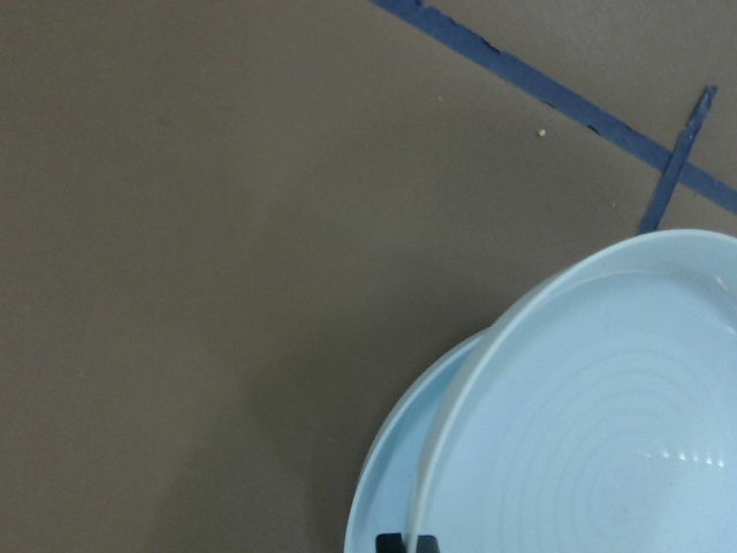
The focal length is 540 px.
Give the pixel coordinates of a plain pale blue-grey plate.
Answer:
(397,461)

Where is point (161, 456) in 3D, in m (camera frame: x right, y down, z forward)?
(-0.073, 0.060, 0.191)

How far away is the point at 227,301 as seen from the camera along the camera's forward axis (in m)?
0.189

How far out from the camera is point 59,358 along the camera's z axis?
0.177 metres

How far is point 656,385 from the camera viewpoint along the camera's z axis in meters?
0.191

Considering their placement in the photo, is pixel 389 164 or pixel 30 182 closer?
pixel 30 182

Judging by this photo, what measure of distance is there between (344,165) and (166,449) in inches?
4.68

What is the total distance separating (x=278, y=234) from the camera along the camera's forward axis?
191mm

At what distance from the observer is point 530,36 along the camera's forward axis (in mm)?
207

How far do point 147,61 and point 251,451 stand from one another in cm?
13.8

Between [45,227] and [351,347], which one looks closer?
[45,227]

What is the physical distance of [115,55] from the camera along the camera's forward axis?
169mm

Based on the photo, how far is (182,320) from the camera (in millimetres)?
186

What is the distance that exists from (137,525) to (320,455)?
6.9cm

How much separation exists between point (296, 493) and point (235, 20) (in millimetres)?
170

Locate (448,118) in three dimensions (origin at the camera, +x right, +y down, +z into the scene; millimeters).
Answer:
(30, -63, 203)

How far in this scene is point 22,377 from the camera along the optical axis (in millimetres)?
174
